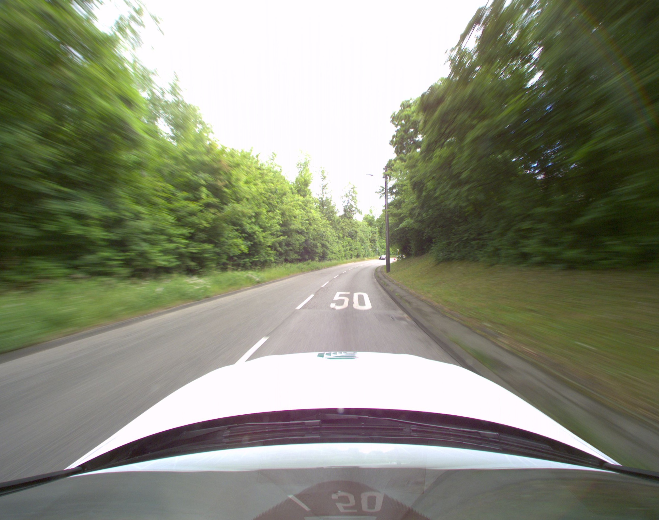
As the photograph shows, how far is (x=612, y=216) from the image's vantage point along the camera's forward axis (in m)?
4.87

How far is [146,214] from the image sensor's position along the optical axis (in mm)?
8251

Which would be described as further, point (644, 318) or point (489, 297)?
point (489, 297)

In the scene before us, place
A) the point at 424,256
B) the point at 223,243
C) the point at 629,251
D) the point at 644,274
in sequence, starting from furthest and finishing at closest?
1. the point at 424,256
2. the point at 223,243
3. the point at 629,251
4. the point at 644,274

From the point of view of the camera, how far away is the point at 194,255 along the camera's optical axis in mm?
12724

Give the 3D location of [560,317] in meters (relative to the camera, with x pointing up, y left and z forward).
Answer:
(-0.99, -3.88, 4.23)

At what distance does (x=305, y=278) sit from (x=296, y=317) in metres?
12.0

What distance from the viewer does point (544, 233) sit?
246 inches

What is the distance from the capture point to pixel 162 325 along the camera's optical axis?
221 inches

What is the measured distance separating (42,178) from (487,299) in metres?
11.1

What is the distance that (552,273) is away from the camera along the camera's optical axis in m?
5.99

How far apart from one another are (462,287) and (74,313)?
33.0 feet

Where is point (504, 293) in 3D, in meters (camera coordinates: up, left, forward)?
(-0.86, -4.29, 6.22)

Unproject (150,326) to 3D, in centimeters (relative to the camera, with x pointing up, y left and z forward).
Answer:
(-150, 408, 549)

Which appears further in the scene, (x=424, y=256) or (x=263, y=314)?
(x=424, y=256)

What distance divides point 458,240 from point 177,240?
41.8 ft

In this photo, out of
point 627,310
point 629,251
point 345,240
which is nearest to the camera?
point 627,310

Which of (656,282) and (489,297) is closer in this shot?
(656,282)

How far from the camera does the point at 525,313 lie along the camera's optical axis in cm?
477

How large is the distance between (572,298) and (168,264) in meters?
11.3

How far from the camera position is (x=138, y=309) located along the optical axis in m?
6.09

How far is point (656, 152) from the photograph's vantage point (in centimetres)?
384

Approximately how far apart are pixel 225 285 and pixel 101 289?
15.4 feet
